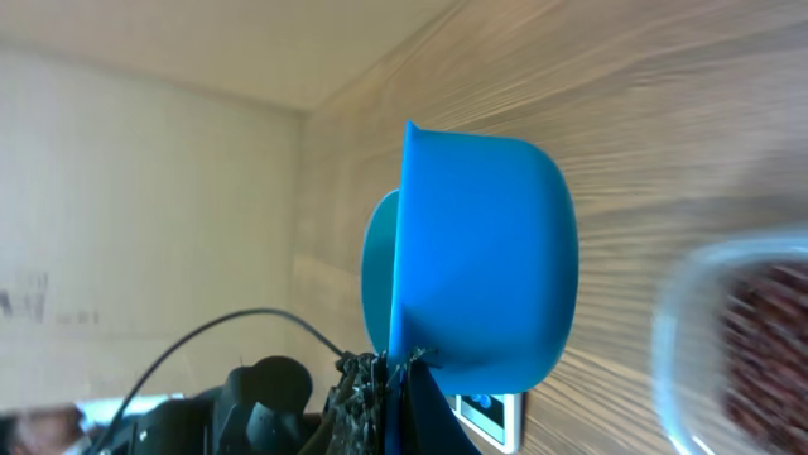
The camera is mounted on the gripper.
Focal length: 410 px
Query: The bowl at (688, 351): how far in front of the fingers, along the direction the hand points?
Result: Roughly 0.081 meters ahead of the tips.
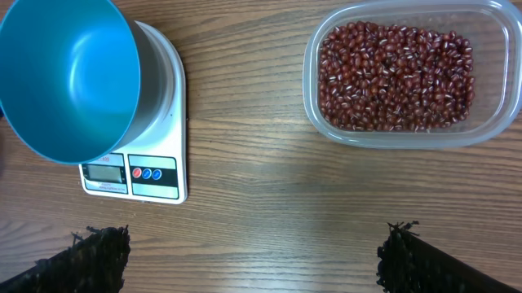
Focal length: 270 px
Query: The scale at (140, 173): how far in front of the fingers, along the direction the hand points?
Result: Roughly 0.216 meters ahead of the tips.
